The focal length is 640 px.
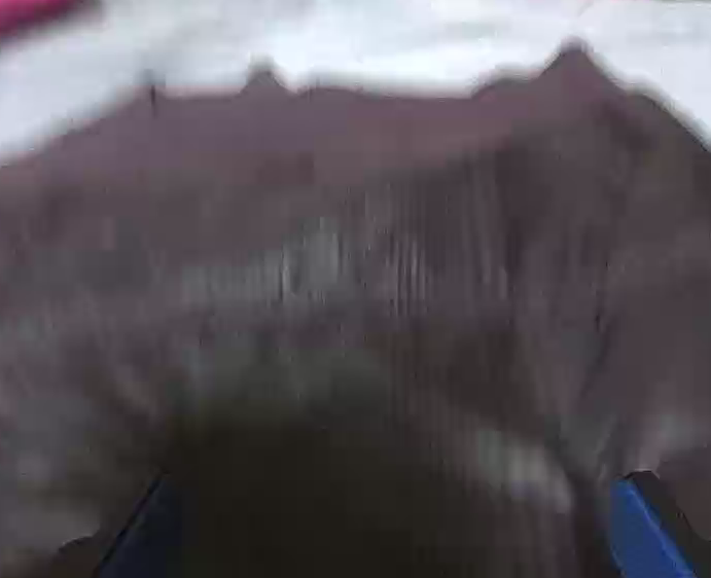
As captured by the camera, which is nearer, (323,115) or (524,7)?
(323,115)

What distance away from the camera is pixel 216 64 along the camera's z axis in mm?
468

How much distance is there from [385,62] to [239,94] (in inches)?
4.32

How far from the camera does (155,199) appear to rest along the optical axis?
0.294 metres

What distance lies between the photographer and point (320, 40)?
47.1 cm

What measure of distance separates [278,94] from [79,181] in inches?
5.43

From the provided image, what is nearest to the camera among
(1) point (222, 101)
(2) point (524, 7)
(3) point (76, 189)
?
(3) point (76, 189)

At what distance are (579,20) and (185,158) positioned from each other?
342 mm

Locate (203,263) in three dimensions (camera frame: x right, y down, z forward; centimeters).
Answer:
(-6.2, -1.0, 25.2)

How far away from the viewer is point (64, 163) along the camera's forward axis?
1.159 feet

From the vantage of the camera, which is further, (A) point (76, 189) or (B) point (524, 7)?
(B) point (524, 7)

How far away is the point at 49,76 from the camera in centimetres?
44.7

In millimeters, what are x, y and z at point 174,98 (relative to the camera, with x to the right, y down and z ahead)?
(-124, -129, 407)

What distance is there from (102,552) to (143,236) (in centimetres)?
20.9

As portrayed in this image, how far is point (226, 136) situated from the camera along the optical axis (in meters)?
0.355

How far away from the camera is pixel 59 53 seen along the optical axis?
17.98 inches

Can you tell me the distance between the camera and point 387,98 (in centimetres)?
35.0

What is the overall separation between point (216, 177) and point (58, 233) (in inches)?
3.32

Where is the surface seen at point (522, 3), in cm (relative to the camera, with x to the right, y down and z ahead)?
(14.1, -24.7, 49.6)

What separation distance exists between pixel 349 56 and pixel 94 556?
16.65 inches

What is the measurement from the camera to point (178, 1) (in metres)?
0.493

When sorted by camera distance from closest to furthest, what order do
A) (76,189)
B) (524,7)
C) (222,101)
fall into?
1. (76,189)
2. (222,101)
3. (524,7)
